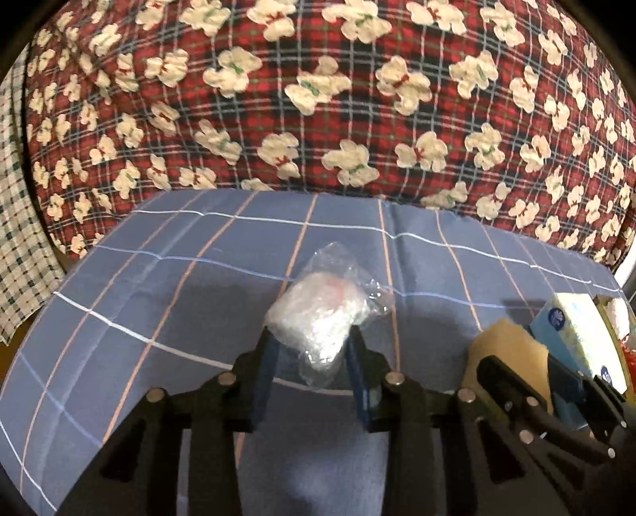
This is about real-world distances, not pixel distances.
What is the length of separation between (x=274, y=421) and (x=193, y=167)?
0.38 m

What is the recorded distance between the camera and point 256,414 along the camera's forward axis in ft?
0.23

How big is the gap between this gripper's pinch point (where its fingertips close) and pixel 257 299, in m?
0.07

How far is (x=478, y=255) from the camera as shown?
25.3 cm

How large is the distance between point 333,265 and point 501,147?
0.32 metres

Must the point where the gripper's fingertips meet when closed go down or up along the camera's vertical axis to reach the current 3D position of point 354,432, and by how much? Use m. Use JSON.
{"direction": "down", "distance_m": 0.056}

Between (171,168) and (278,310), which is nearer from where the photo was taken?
(278,310)

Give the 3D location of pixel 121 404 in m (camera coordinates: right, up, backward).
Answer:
(-0.125, -0.087, -0.105)

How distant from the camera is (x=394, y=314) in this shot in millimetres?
178

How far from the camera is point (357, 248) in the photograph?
0.24 metres

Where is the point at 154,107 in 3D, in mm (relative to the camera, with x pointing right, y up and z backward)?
(-234, 245, -242)

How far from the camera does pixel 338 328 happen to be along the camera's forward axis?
111 mm

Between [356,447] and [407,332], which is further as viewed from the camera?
[407,332]

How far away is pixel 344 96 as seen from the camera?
228 millimetres

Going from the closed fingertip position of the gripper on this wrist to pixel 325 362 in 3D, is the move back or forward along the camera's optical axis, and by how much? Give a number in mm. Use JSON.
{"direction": "back", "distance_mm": 25}

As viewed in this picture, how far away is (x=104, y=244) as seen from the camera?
232 millimetres

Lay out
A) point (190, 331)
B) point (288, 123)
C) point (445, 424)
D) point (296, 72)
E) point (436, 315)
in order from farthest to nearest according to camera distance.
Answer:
point (288, 123), point (296, 72), point (436, 315), point (190, 331), point (445, 424)

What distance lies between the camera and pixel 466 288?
0.21 metres

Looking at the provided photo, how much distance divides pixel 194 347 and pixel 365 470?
13.2cm

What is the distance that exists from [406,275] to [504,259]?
17.9 cm

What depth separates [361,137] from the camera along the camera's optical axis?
26.5cm

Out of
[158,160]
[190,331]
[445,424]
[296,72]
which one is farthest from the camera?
[158,160]

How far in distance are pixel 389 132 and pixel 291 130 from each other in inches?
4.83

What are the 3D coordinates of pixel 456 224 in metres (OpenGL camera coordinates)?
(0.209, 0.068, -0.300)

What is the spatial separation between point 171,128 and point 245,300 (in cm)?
30.2

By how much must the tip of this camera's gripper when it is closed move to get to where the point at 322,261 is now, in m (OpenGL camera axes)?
(0.008, 0.041, -0.032)

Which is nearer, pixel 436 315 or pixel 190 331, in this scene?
pixel 190 331
